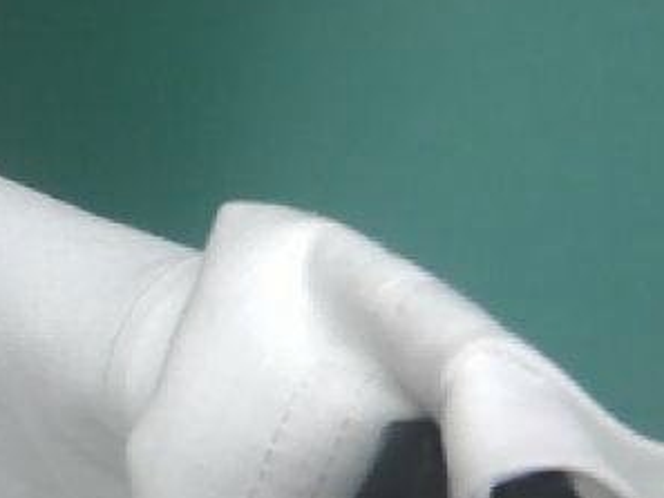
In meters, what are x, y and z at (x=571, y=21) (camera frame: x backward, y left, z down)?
(-0.363, -0.080, -0.077)

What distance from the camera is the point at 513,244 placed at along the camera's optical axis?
0.34 metres

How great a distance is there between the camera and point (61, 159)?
1.206 ft

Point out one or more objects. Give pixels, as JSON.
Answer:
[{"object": "T-shirt", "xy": [296, 376]}]

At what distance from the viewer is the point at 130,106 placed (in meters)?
0.37

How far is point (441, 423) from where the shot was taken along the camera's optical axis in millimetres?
115

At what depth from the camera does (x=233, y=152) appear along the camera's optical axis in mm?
363

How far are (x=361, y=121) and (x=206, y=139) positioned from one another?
1.98 inches

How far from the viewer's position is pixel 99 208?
363 millimetres

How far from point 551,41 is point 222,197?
4.73 inches

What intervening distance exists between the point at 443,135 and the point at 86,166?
11.6 centimetres

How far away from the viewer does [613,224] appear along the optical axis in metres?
0.34

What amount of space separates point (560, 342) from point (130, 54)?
6.71 inches

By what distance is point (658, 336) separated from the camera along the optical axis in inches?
13.10

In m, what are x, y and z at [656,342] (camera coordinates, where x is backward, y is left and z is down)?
(-0.333, -0.099, 0.029)
